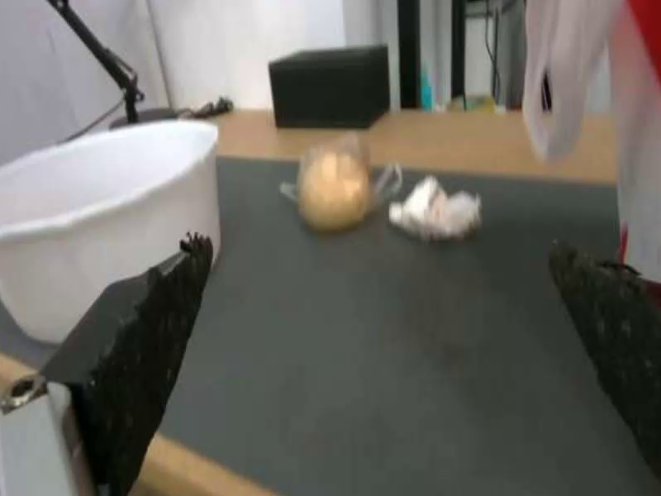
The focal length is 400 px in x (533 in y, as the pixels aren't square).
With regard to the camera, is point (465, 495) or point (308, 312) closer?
point (465, 495)

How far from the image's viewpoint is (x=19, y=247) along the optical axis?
0.291 metres

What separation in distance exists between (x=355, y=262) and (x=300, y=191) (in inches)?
3.69

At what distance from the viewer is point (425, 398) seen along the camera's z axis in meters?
0.264

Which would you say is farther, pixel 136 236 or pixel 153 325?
pixel 136 236

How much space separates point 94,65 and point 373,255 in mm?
972

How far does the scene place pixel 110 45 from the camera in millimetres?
1043

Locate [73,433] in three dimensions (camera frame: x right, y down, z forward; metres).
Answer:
(-0.045, 0.024, 0.071)

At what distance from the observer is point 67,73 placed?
1.081 m

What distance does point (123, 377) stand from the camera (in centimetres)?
8.2

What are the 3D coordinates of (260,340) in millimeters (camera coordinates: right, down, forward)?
(-56, 55, 325)

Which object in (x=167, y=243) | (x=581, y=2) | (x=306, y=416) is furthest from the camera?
(x=167, y=243)

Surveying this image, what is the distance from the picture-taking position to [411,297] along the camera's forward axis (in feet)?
1.127

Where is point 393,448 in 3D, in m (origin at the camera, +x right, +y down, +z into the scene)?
(0.038, 0.090, 0.239)

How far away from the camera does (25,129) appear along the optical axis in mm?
1038

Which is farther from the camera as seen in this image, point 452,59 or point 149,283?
point 452,59

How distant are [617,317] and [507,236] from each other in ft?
1.053

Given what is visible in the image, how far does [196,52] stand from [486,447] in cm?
100.0

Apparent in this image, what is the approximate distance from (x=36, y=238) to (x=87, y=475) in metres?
0.270

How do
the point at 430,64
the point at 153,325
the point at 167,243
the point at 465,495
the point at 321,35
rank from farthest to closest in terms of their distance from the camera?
1. the point at 430,64
2. the point at 321,35
3. the point at 167,243
4. the point at 465,495
5. the point at 153,325

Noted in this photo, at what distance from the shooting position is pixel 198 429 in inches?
10.61

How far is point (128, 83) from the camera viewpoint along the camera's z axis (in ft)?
2.941

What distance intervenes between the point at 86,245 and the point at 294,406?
17.6 cm
